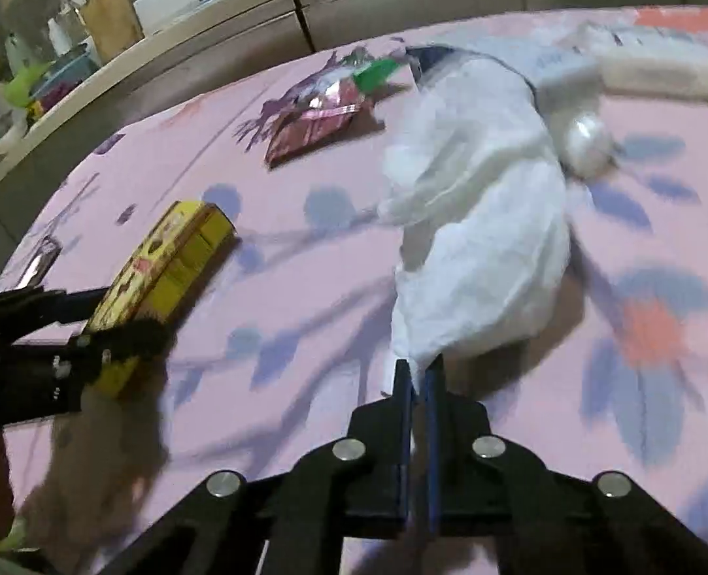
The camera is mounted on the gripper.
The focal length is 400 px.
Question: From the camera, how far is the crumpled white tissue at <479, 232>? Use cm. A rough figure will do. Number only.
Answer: 12

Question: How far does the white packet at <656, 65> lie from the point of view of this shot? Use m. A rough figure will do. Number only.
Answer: 0.16

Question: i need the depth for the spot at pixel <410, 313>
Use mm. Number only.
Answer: 120

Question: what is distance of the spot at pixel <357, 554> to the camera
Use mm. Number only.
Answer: 110

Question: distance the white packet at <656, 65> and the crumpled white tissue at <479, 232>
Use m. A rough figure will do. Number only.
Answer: 0.19

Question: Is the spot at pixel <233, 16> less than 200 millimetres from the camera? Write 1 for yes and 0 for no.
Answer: 0

